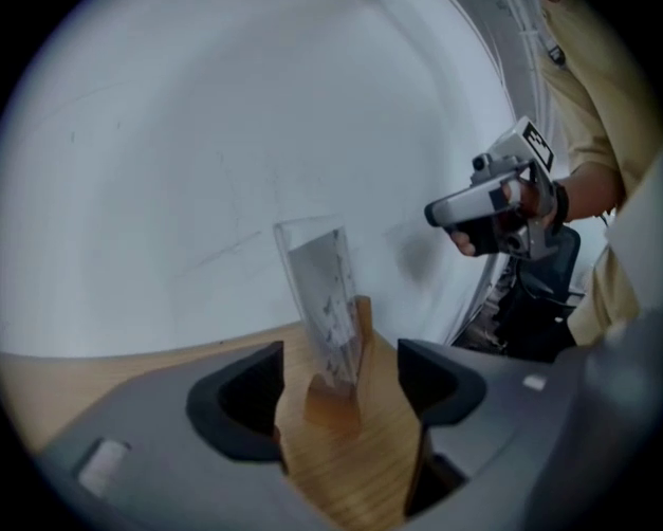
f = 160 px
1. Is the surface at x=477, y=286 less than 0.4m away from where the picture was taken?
No.
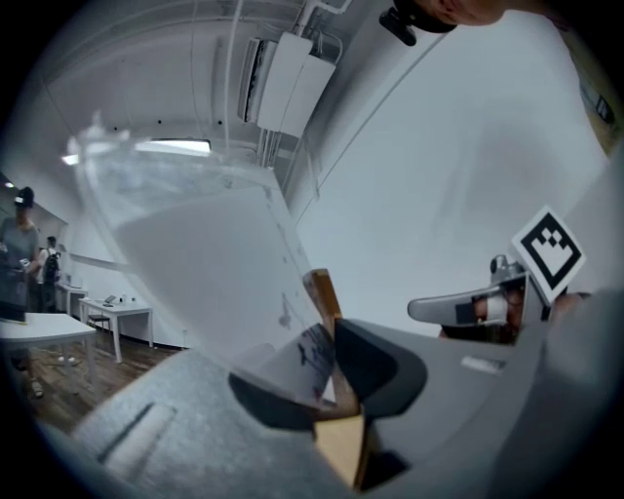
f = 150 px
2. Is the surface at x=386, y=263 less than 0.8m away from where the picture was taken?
Yes.
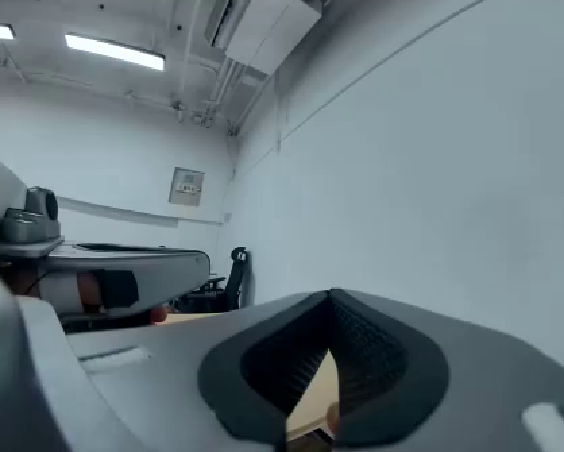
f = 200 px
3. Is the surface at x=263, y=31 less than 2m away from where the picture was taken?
Yes.
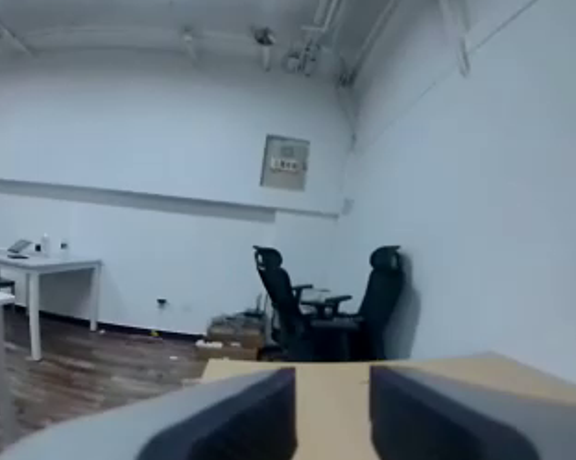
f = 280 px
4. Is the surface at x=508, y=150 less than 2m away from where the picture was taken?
Yes.
